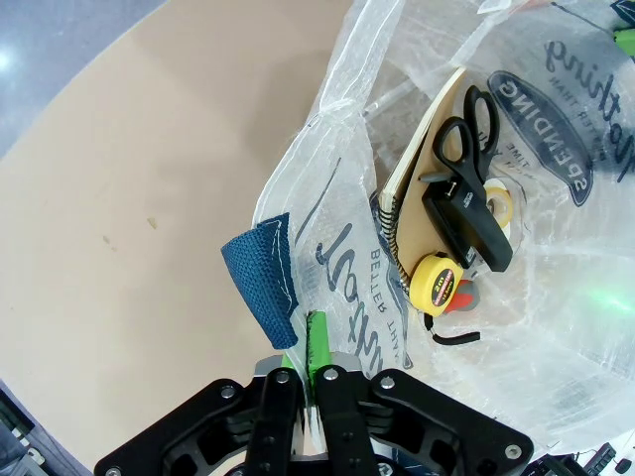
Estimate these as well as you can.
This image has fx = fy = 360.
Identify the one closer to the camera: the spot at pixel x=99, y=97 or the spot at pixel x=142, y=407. The spot at pixel x=99, y=97.
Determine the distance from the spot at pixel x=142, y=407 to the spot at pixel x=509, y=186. Roughly 0.454 meters.
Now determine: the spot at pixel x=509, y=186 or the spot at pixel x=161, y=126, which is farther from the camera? The spot at pixel x=161, y=126.
